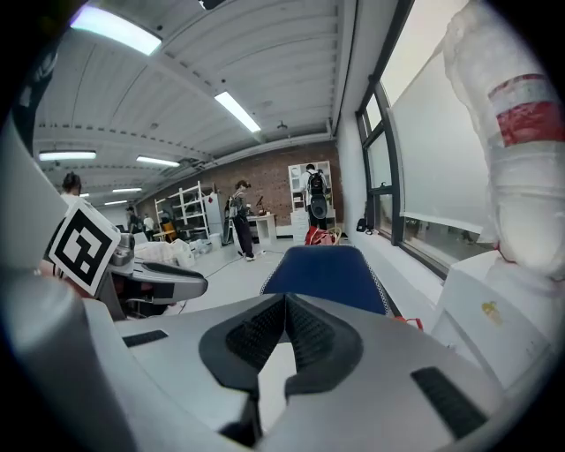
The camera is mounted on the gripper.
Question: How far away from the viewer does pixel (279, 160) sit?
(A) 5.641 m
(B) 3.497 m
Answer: B

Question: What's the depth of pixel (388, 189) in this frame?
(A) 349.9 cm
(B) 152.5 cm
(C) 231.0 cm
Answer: B

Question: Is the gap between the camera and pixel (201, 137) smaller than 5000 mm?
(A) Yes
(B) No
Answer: A

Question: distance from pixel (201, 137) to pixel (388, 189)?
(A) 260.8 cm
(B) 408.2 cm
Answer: B

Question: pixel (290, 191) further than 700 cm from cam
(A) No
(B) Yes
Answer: A

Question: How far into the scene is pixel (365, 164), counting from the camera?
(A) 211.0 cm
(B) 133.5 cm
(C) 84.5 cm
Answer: A

